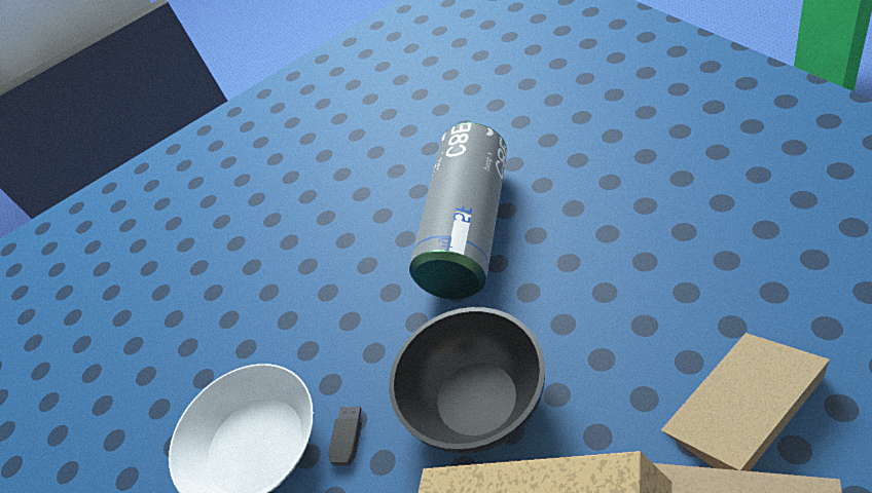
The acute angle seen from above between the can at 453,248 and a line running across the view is 80 deg.
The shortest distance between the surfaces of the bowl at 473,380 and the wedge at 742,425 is 7.0 centimeters.
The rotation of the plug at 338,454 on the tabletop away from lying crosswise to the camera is 83 deg.
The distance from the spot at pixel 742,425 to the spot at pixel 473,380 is 15.8 centimeters.
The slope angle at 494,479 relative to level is 22 deg.
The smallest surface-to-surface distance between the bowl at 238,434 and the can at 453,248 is 10.0 centimeters.
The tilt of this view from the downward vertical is 43 deg.
